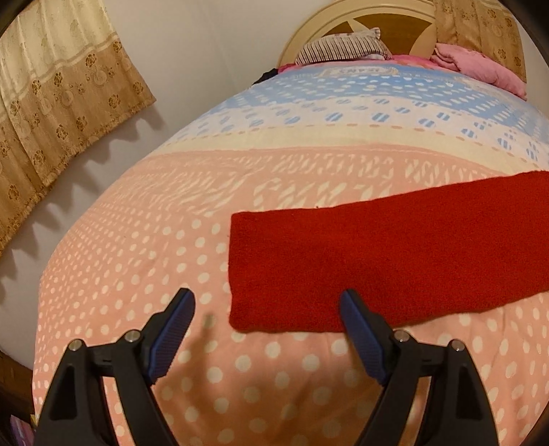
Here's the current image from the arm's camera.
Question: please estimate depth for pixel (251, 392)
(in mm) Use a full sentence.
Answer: From the lens, pixel (251, 392) is about 91 millimetres away.

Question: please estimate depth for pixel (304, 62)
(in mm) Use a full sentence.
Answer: From the lens, pixel (304, 62) is about 1086 millimetres away.

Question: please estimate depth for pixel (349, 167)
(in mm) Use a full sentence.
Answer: From the lens, pixel (349, 167) is about 212 millimetres away.

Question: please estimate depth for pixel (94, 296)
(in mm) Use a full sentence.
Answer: From the lens, pixel (94, 296) is about 171 millimetres away.

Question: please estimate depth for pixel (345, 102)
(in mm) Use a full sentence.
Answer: From the lens, pixel (345, 102) is about 353 millimetres away.

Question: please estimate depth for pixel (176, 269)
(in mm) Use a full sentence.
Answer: From the lens, pixel (176, 269) is about 169 millimetres away.

